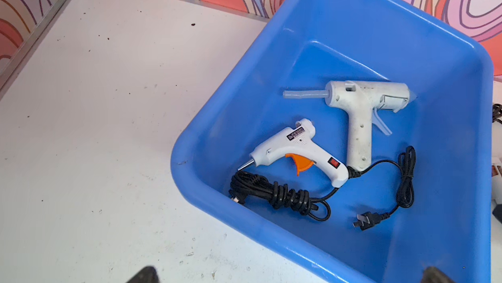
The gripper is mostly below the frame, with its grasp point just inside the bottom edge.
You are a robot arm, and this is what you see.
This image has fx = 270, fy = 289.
[request] quick check: the handle at (359, 119) left or right of the tool tip
[reply] right
[request] Is the handle at (359, 119) still farther away than 16 centimetres along the line the tool tip is pointing? Answer yes or no.
[reply] yes
[request] Measure the sideways offset of the small white glue gun at (292, 143) from the jaws. I need it in cm. Number only. Count right as positive.
[reply] 0.7
